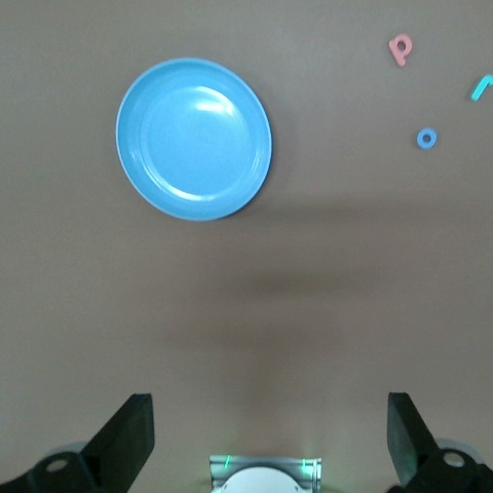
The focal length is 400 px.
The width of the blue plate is 198 mm.
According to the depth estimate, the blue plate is 517 mm from the camera.
